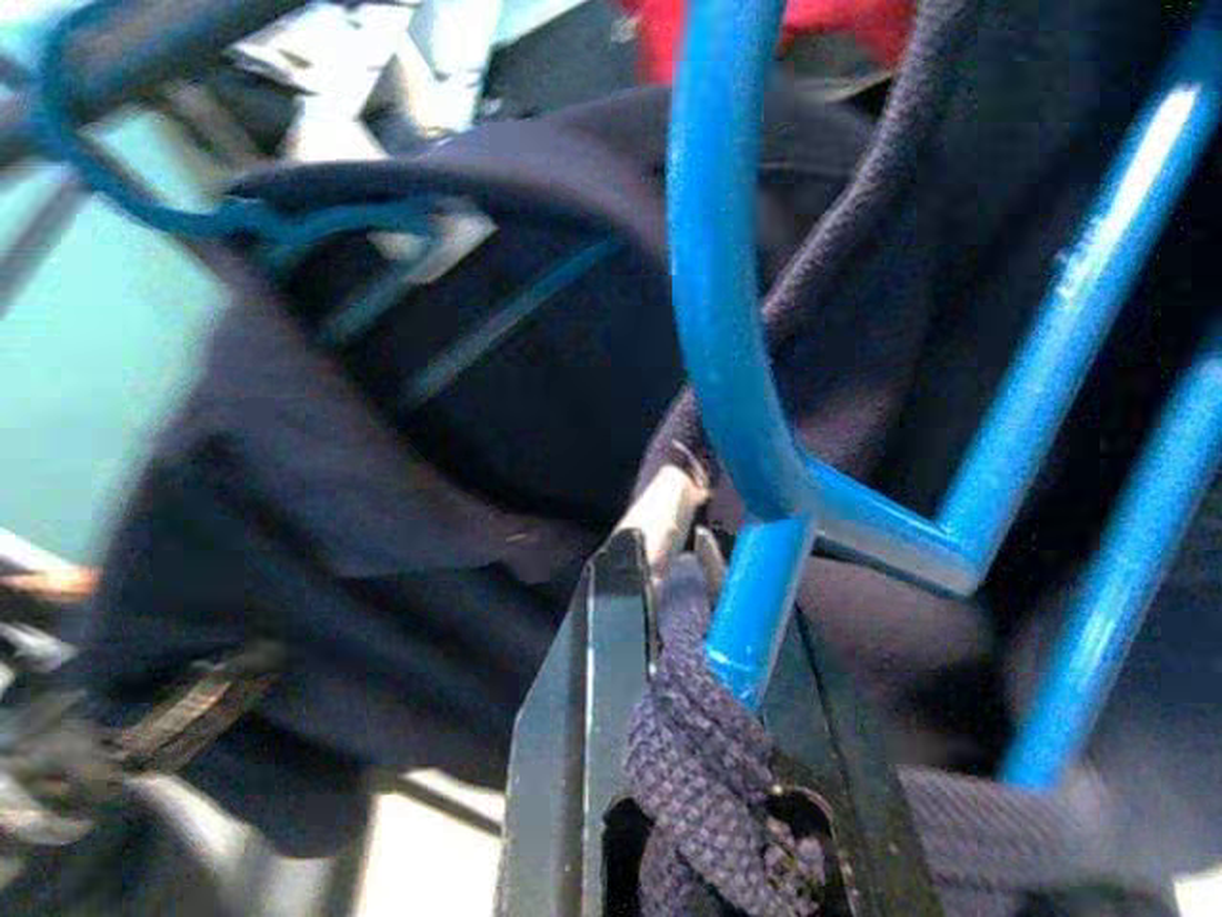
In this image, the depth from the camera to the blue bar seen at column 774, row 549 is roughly 7.1 centimetres.
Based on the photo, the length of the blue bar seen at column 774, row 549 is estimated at 1.6 centimetres.
